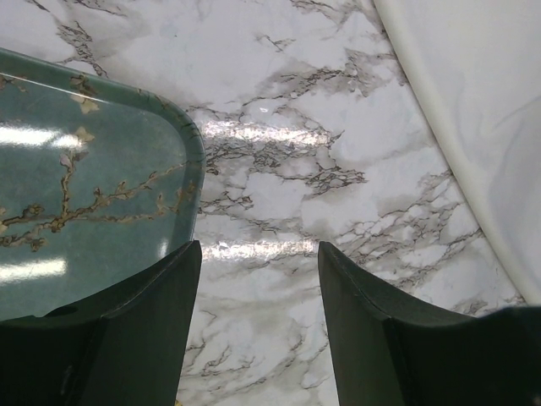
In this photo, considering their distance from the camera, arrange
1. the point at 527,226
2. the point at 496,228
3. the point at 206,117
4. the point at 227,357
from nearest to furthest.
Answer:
the point at 206,117 < the point at 227,357 < the point at 496,228 < the point at 527,226

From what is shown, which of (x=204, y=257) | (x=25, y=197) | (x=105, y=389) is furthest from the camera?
(x=204, y=257)

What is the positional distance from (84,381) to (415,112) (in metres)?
0.357

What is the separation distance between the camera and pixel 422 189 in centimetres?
36.7

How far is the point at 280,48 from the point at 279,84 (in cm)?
2.7

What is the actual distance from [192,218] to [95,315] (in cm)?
17.6

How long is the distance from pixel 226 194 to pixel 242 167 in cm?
2.6

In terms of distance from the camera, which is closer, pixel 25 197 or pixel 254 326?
pixel 25 197

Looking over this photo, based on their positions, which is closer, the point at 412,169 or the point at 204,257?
the point at 204,257

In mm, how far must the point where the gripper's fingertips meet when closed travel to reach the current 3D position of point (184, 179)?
124

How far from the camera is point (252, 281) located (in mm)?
301

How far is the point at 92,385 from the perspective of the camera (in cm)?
6.3

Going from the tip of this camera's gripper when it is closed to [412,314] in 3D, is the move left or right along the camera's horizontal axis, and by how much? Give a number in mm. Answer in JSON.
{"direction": "right", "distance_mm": 36}

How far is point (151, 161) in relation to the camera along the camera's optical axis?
238 millimetres

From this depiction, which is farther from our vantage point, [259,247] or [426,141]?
[426,141]

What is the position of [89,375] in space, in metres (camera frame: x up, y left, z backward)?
(-0.031, 0.034, -0.060)

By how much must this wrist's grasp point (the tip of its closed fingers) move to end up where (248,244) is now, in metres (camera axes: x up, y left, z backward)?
(-0.014, 0.015, -0.142)

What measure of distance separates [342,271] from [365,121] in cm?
24.4

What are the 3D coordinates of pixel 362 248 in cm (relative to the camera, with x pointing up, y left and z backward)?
(-4.3, -9.4, -34.8)

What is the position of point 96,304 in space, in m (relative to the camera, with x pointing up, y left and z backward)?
(-0.023, 0.042, -0.079)

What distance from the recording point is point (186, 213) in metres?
0.249

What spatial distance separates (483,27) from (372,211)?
0.776ft

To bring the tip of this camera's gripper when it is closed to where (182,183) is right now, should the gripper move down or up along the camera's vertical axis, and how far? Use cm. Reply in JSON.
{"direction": "up", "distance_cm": 3.7}

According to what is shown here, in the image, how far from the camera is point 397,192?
35.3 cm

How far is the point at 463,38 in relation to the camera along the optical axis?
1.136 feet

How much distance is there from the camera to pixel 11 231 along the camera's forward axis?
21.0 cm

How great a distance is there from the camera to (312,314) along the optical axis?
339 mm
